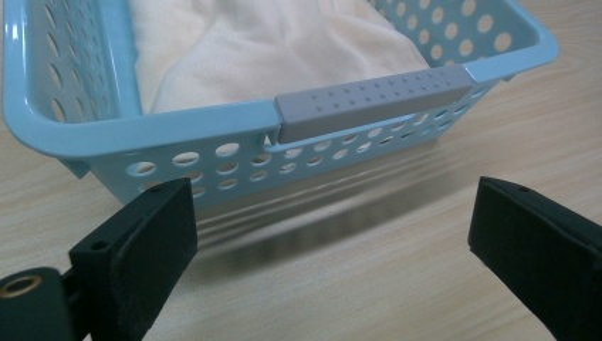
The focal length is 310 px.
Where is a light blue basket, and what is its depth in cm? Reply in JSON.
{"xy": [244, 147], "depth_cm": 12.0}
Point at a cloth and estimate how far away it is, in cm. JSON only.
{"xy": [229, 51], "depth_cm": 16.7}
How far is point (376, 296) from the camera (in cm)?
15.5
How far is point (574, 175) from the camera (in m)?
0.222
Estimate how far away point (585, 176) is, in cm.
22.3
